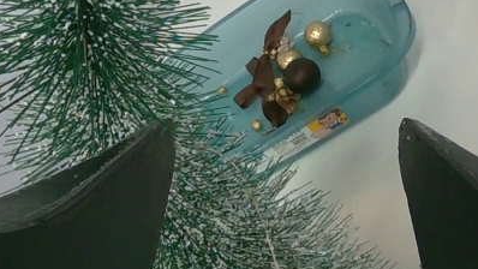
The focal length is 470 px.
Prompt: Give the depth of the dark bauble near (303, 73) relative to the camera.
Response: 58.8 cm

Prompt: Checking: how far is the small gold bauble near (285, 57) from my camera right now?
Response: 63.3 cm

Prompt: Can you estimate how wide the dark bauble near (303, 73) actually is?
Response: 4.6 cm

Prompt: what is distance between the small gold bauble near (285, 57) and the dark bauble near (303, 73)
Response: 5.5 cm

